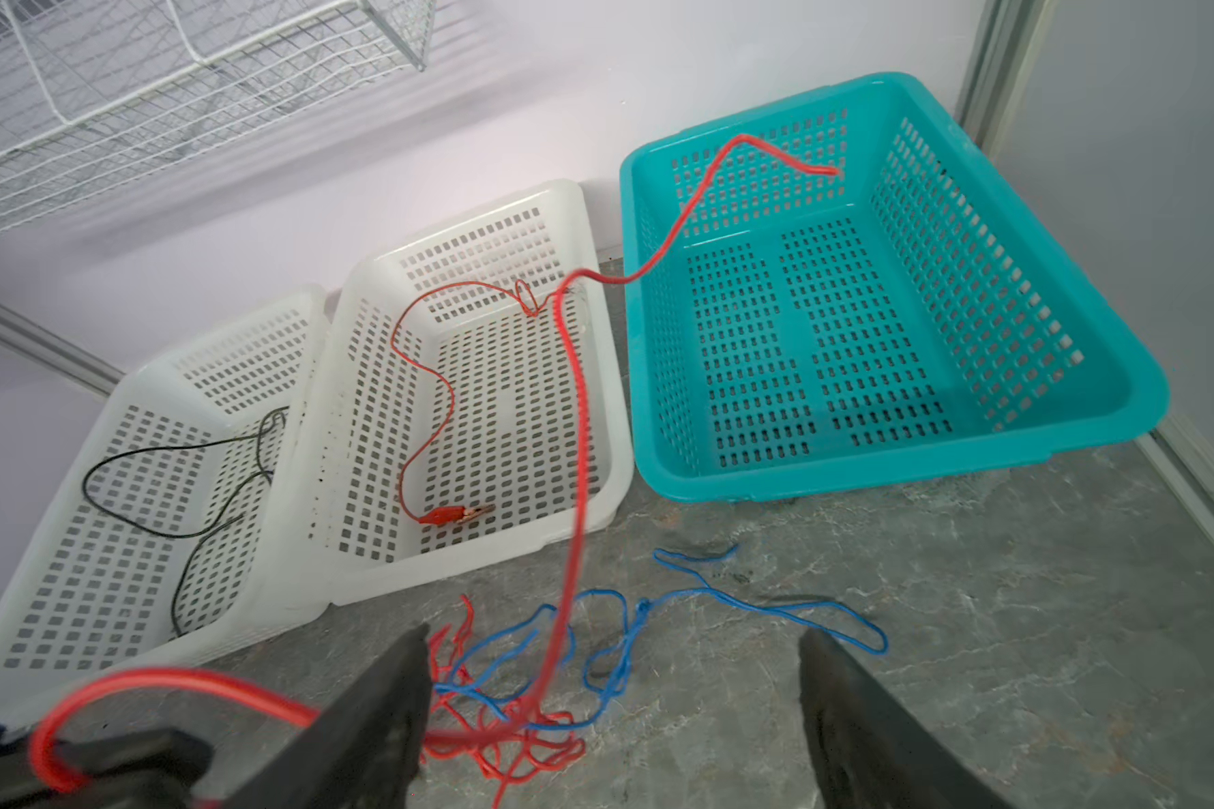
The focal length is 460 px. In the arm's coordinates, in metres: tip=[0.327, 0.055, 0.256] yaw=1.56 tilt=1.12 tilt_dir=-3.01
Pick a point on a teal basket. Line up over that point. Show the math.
Teal basket: pixel (871, 333)
Spot straight below the gripper: (723, 720)
Gap right in the image ≈ 0.162 m
Gap up in the image ≈ 0.251 m
Image right, in the arm's axes = (cos(yaw), sin(yaw)) = (cos(1.56), sin(1.56)) = (0.011, 1.000)
Image up, in the arm's axes = (-sin(yaw), cos(yaw)) = (-1.000, 0.011)
Move = gap right * image right + gap up * image up = 0.162 * (0.011, 1.000) + 0.251 * (-1.000, 0.011) = (-0.249, 0.165) m
Target = tip + move = (0.327, 0.055) + (-0.249, 0.165) = (0.078, 0.220) m
Length of the move = sqrt((-0.249)^2 + 0.165^2) = 0.299 m
Lined up before moving (within 0.02 m)? 0.299 >= 0.02, so no
